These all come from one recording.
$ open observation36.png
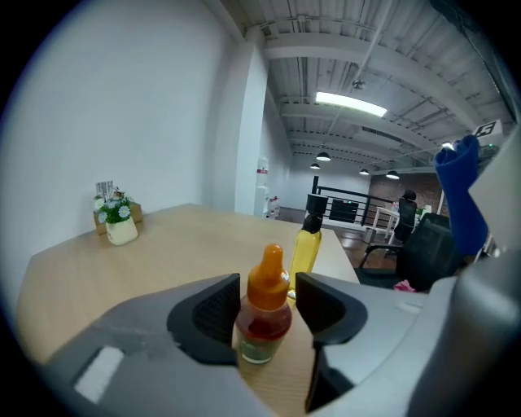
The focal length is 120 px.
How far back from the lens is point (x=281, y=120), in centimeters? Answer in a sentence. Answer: Point (x=281, y=120) sits about 280.7 cm away.
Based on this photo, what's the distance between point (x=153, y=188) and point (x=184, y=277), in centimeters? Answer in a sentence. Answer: It comes to 64.4 cm.
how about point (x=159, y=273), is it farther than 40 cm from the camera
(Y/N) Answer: N
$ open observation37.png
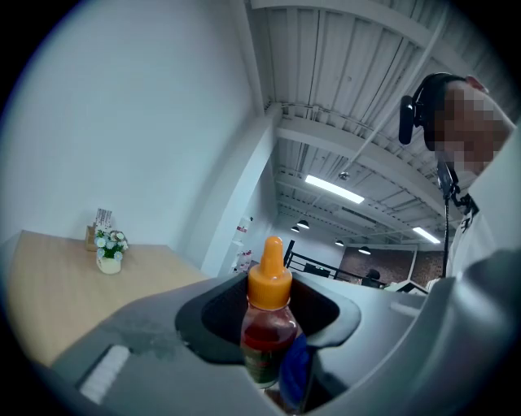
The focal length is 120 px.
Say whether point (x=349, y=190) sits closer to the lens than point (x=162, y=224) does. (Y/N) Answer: N
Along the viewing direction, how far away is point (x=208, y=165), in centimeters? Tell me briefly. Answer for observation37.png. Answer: About 107.9 cm.
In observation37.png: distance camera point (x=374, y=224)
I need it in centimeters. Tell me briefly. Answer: Estimated at 313.1 cm.
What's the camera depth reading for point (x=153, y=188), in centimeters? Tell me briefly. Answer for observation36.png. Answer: Looks like 57.5 cm.
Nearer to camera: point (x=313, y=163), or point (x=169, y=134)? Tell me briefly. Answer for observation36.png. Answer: Point (x=169, y=134), by the look of it.
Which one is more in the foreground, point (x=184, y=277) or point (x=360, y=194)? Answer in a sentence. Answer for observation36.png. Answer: The nearer one is point (x=184, y=277).
